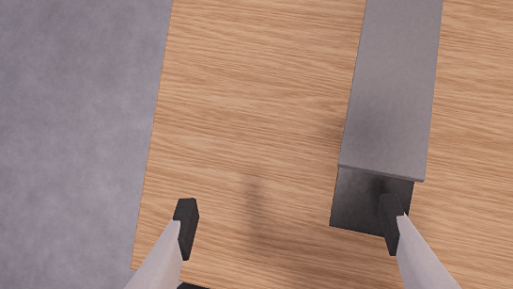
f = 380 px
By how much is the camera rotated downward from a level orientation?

Approximately 77°.

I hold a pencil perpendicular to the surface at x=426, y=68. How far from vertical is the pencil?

Approximately 21°.

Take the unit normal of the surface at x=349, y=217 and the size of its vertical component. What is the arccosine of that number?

Approximately 0°.

